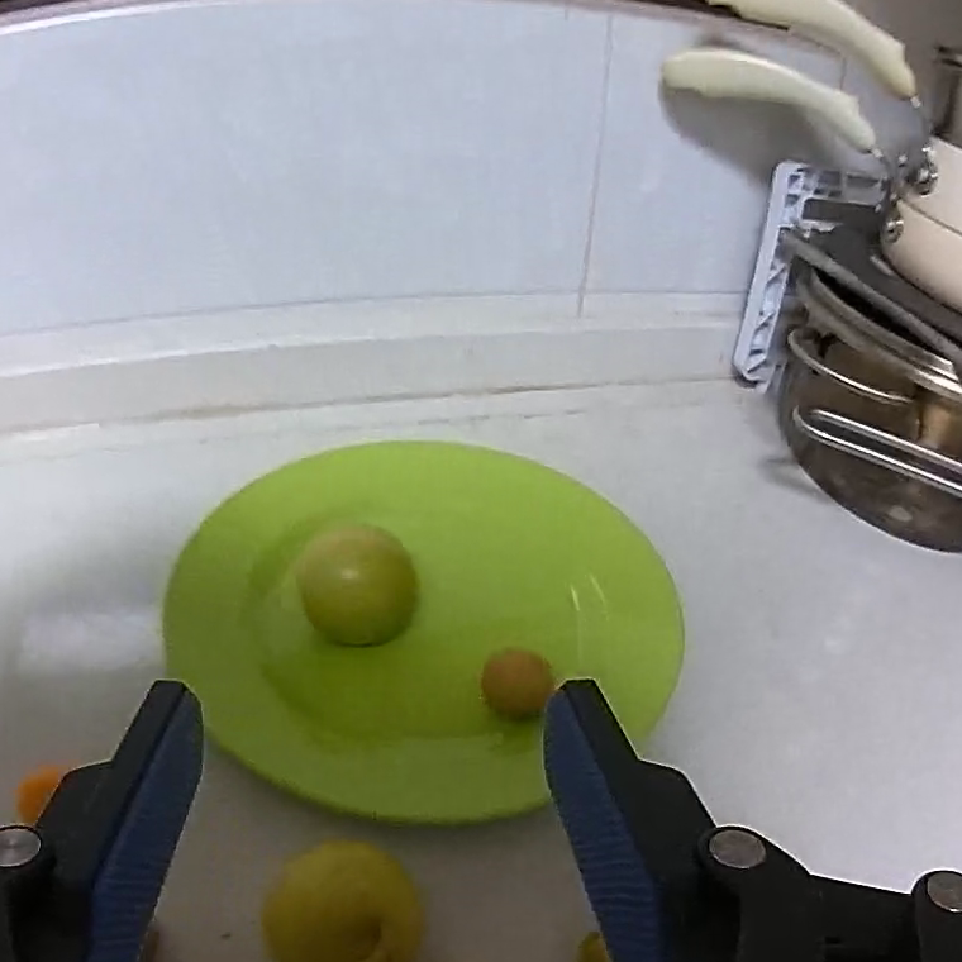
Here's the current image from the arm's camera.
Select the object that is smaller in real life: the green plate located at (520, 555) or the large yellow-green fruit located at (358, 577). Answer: The large yellow-green fruit
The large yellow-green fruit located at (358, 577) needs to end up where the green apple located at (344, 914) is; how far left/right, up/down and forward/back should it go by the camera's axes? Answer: Left 0.002 m, then down 0.080 m, then back 0.116 m
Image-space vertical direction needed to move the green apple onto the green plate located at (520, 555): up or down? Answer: Up
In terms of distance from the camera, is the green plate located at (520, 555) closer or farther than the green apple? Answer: Farther
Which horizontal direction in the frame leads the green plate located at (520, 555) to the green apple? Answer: Left
